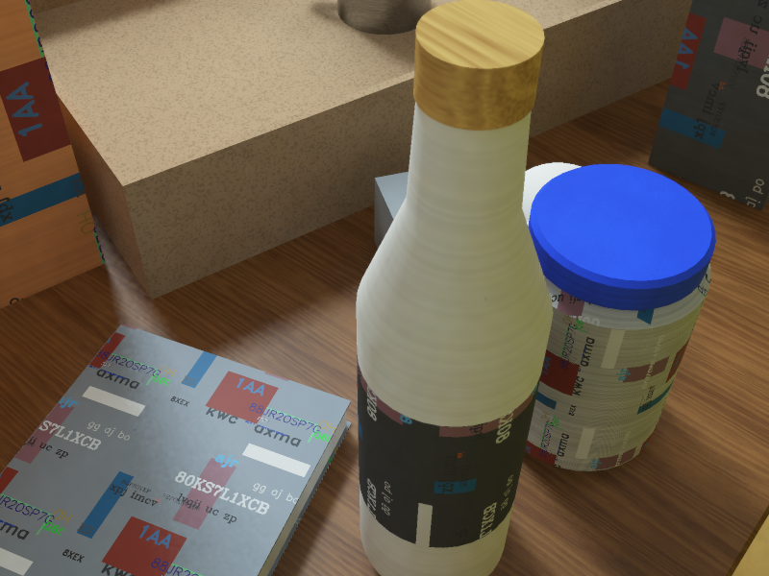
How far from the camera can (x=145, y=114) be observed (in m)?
0.574

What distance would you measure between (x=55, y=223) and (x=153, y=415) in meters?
0.118

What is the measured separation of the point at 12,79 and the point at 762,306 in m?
0.371

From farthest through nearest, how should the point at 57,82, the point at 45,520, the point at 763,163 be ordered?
1. the point at 763,163
2. the point at 57,82
3. the point at 45,520

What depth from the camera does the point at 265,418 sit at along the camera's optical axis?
1.316ft

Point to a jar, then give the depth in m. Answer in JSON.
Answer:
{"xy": [614, 308], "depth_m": 0.328}

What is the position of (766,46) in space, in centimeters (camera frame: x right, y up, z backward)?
(19.0, 12.0, -46.4)

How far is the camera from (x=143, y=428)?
0.397 metres

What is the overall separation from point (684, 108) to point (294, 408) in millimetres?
276

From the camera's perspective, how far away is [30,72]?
0.398 meters

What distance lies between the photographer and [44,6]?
2.148 feet

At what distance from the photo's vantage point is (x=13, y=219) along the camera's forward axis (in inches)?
17.25

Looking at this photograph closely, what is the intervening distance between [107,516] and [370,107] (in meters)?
0.235

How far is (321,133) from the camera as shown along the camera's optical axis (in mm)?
466

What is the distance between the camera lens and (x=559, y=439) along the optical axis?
385mm

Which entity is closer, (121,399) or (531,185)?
(121,399)

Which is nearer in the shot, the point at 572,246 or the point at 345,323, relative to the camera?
the point at 572,246

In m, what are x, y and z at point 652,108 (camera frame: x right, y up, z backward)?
(0.169, 0.113, -0.589)
